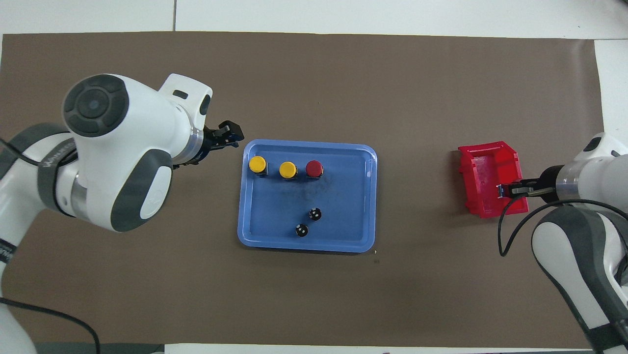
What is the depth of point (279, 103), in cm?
88.1
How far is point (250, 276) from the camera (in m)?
0.833
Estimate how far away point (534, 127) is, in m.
0.876
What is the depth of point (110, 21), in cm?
91.3
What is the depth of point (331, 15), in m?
0.913
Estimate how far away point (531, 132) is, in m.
0.875
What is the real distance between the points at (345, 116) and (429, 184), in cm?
27.6
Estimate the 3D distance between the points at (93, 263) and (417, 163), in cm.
84.5
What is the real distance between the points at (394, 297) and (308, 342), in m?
0.235
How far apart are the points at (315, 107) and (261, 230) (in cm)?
34.5
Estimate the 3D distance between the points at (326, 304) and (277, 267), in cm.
14.7
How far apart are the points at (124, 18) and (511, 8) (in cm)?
105.3
